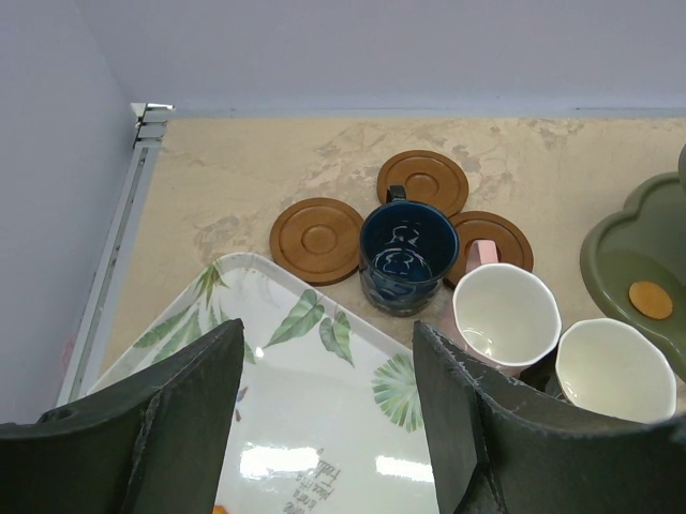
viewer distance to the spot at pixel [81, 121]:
47.8 cm.
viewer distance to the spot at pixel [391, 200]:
41.2 cm.
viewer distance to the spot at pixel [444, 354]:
10.9 cm.
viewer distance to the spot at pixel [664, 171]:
52.9 cm.
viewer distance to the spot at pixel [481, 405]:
7.8 cm.
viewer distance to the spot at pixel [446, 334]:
33.6 cm.
